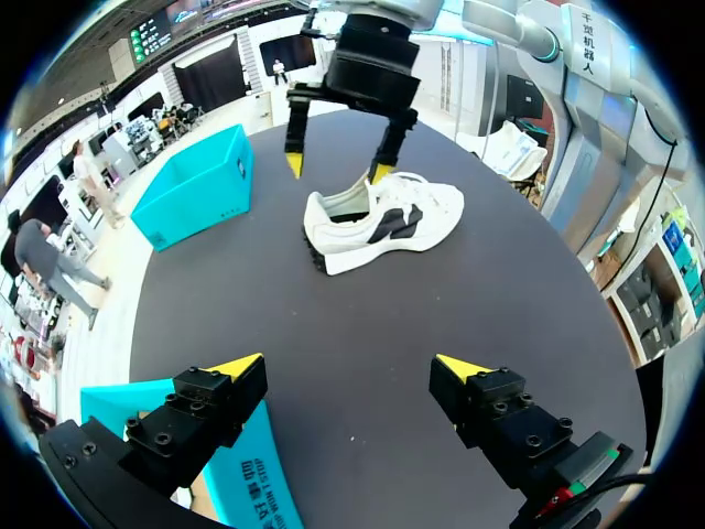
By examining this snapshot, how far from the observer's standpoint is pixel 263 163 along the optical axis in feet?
2.125

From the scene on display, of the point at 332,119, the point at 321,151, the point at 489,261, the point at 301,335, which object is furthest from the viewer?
the point at 332,119

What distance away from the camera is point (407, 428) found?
0.742 ft

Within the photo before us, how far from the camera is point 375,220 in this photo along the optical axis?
0.312 m

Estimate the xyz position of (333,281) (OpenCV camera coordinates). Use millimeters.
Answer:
(-27, 18, 361)

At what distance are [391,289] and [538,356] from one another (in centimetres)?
25.7

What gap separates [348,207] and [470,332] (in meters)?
0.265

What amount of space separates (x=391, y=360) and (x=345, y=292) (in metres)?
0.123

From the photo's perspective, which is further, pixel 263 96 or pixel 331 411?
pixel 263 96

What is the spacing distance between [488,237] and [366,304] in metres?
0.266

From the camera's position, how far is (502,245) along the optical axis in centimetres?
36.7

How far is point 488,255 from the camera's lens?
35.8 cm

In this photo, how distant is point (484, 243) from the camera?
0.374m

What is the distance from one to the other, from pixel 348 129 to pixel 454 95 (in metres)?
3.247

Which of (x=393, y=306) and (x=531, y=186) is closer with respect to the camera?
(x=393, y=306)

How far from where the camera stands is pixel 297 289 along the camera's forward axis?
14.15 inches

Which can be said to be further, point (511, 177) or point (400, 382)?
point (511, 177)

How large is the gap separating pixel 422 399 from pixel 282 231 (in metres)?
0.377

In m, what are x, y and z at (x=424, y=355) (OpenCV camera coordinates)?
(0.096, 0.111, 0.278)

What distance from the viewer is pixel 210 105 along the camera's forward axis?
4.566 meters

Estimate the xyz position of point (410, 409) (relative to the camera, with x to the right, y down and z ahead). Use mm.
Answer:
(72, 169, 240)

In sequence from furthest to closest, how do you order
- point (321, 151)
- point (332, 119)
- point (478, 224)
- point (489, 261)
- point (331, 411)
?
point (332, 119) → point (321, 151) → point (478, 224) → point (489, 261) → point (331, 411)

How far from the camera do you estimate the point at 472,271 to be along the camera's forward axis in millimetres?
343
